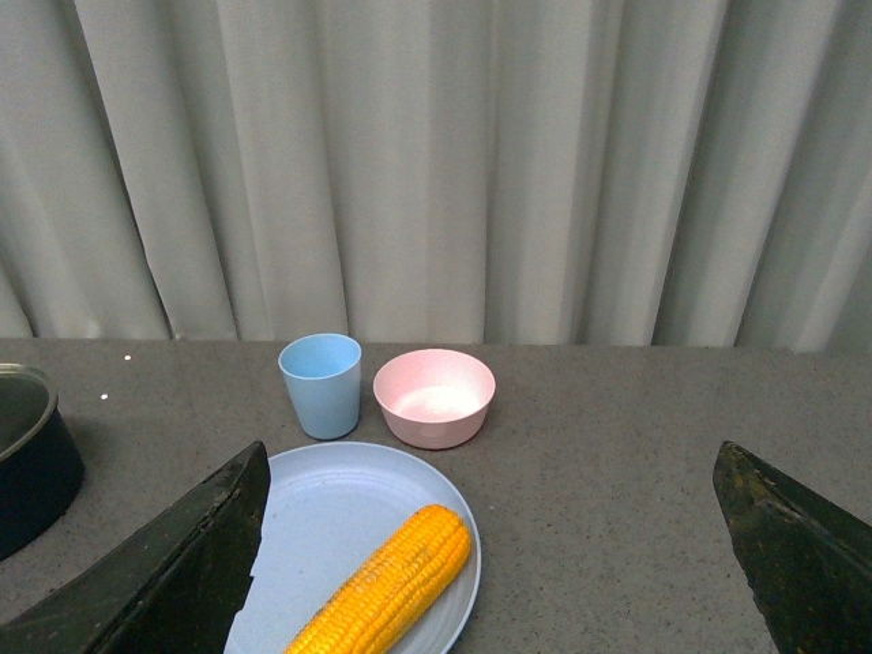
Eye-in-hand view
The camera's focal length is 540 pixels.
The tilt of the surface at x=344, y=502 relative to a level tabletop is 1 deg.
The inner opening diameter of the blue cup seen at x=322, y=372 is 7 centimetres.
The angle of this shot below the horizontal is 30 deg.
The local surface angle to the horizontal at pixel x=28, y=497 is 87 deg.
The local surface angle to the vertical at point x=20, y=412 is 36 deg.
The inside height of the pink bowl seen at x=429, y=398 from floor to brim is 4 centimetres.
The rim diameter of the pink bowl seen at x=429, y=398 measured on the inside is 11 centimetres.
